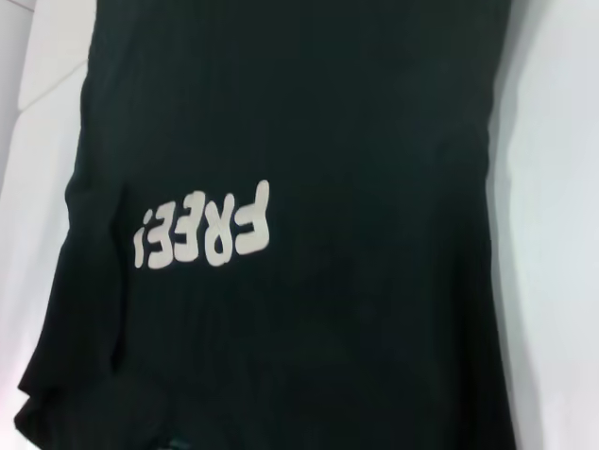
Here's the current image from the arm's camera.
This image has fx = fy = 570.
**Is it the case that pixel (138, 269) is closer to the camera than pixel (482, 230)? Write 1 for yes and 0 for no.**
0

